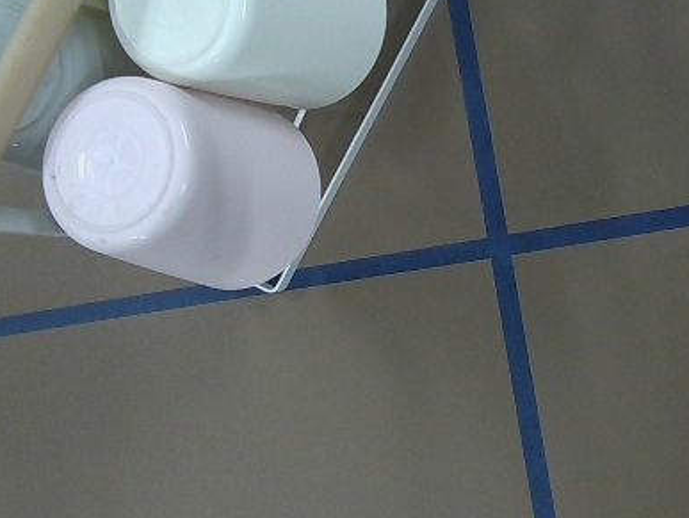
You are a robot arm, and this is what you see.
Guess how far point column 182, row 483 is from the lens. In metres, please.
0.433

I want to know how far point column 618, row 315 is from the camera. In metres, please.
0.384

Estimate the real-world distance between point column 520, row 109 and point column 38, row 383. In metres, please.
0.288

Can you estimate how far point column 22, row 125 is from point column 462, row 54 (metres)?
0.211

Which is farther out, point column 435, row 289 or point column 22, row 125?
point column 435, row 289

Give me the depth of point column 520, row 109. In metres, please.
0.393

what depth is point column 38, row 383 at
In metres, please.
0.451

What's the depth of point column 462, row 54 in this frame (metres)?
0.399

